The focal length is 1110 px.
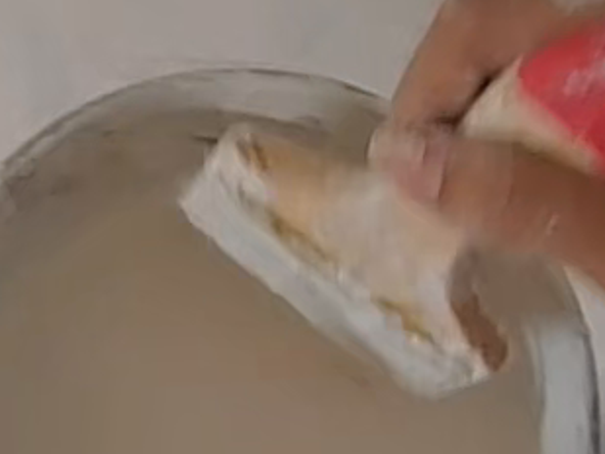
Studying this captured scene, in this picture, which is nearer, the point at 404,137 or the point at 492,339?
the point at 404,137

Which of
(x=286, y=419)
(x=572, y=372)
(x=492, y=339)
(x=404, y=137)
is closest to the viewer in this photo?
(x=404, y=137)

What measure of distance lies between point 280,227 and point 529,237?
10.3 cm

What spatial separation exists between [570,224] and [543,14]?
38 mm

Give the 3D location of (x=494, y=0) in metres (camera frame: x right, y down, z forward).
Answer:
(0.036, -0.042, 0.206)

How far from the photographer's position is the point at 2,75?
408 mm

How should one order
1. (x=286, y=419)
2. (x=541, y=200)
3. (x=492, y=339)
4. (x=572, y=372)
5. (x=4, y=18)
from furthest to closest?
(x=286, y=419), (x=4, y=18), (x=572, y=372), (x=492, y=339), (x=541, y=200)

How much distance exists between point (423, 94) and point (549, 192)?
33 mm

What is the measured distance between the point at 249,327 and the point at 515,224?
0.223 metres

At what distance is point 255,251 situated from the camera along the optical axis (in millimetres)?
317

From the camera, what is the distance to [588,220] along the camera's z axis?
7.90 inches

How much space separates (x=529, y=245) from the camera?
0.673ft

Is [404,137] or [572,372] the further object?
[572,372]

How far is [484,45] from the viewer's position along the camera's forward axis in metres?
0.209

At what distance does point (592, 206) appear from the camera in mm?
201

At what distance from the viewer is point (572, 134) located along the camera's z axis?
0.201 m

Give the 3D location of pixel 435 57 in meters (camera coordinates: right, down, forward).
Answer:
(0.026, -0.033, 0.216)

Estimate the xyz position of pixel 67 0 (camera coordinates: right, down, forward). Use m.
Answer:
(-0.081, -0.078, 0.382)

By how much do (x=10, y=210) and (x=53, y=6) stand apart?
9.7cm

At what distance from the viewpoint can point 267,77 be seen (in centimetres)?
32.5

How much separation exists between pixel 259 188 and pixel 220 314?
0.131 metres

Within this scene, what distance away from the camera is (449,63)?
0.701 feet
